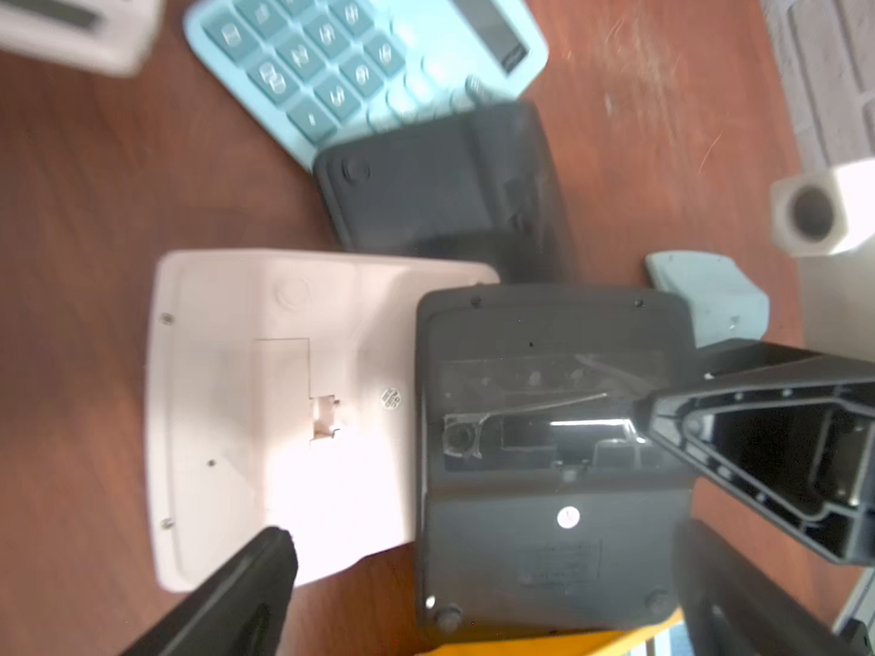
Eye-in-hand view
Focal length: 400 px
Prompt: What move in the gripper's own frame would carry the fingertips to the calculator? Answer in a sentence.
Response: The hand-frame displacement from the fingertips to the calculator is 2.6 inches left, 4.3 inches up and 6.5 inches forward.

